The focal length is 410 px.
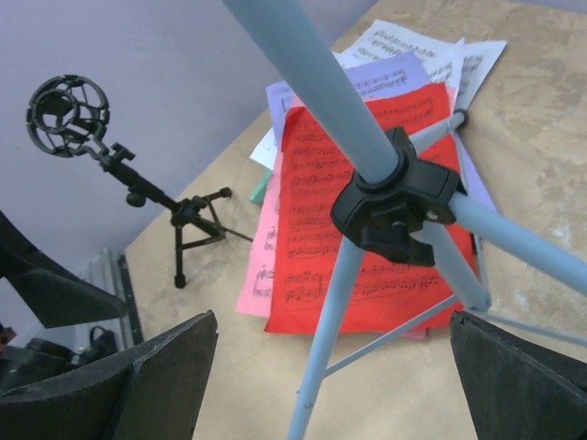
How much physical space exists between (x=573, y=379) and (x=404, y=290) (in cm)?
31.2

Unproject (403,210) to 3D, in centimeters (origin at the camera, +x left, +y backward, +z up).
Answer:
(-4.8, -17.2, 0.4)

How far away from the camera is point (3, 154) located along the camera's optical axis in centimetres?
63.6

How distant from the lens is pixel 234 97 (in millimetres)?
728

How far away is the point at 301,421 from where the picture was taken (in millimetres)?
290

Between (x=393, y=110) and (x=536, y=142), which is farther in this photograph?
(x=393, y=110)

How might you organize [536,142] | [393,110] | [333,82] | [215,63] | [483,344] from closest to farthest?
[483,344] → [333,82] → [536,142] → [393,110] → [215,63]

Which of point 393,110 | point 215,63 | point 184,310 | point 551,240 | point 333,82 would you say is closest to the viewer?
point 333,82

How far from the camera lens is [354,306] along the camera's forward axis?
1.290 feet

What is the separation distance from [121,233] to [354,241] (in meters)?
0.678

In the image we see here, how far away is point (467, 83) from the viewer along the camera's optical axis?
48.8cm

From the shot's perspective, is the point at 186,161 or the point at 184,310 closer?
the point at 184,310

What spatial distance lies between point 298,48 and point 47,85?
48.9 cm

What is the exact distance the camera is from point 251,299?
452 mm

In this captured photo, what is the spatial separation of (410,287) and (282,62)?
0.292 metres

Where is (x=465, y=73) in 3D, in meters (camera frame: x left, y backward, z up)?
(-0.221, -0.498, 0.188)

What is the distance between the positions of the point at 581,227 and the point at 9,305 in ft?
2.906

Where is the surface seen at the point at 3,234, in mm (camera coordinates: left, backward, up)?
(205, -311, -11)

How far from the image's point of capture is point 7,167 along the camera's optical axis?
2.124 ft

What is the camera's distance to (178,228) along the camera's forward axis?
0.563m

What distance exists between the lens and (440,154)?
1.401ft

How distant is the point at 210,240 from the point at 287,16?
1.626 feet
